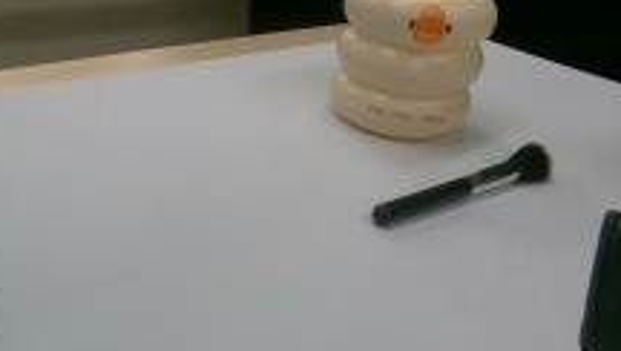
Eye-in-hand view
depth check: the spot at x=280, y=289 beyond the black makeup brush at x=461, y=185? no
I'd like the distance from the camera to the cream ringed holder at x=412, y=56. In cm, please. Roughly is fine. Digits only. 42
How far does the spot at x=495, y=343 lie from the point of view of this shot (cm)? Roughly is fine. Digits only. 28
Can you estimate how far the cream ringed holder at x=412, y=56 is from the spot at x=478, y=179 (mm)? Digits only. 93
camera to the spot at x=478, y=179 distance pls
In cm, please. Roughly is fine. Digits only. 39
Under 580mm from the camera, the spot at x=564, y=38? no
